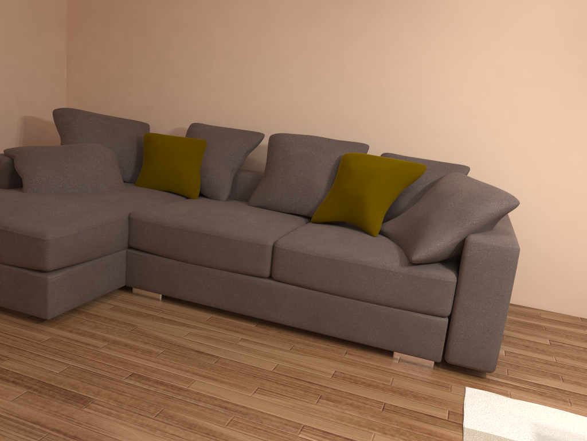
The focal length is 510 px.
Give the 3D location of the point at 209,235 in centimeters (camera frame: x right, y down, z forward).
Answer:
(-50, 9, 304)

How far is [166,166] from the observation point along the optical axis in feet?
12.8

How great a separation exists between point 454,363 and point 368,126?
206cm

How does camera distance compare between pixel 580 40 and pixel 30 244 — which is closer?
pixel 30 244

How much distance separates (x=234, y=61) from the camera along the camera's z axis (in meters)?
4.35

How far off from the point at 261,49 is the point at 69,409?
3.16 metres

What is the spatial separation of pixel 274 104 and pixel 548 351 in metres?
2.75

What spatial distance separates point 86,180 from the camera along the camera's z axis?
3.48 metres

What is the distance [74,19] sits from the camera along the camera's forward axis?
15.8 ft

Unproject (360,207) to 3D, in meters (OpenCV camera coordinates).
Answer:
(0.42, -0.08, 3.17)

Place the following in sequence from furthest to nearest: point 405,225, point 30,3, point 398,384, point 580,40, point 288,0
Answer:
point 30,3 > point 288,0 > point 580,40 > point 405,225 > point 398,384

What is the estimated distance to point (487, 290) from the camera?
2570mm

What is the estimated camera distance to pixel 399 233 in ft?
9.81

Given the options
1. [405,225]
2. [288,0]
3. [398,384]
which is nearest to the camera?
[398,384]

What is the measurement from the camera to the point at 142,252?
10.7 feet

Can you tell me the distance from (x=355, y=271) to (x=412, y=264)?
1.00 feet

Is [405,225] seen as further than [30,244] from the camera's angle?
Yes

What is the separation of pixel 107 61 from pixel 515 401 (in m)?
4.35

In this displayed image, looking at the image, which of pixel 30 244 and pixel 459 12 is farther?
pixel 459 12

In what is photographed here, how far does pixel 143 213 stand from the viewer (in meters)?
3.22

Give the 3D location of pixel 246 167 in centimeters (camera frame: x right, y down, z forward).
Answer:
(-41, -47, 448)

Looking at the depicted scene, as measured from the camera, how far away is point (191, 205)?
11.5ft

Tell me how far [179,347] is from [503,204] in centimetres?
184
